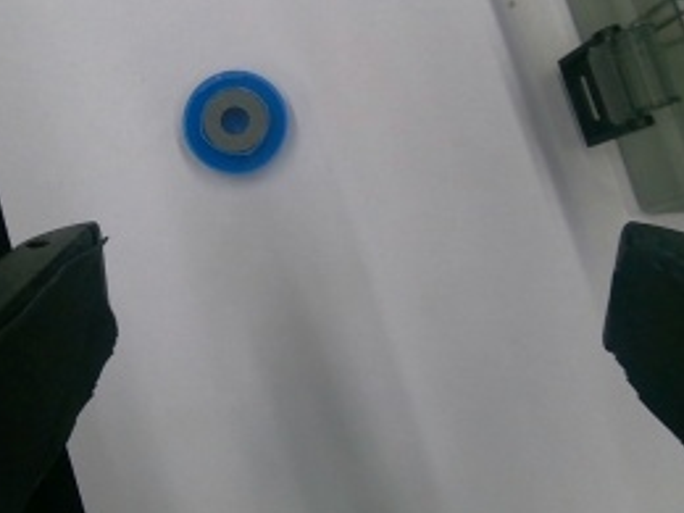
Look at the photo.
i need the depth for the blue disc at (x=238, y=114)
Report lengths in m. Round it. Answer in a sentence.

From the viewpoint of this photo, the blue disc at (x=238, y=114) is 0.16 m away.

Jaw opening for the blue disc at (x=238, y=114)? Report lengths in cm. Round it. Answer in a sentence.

The span of the blue disc at (x=238, y=114) from edge to edge is 3 cm.

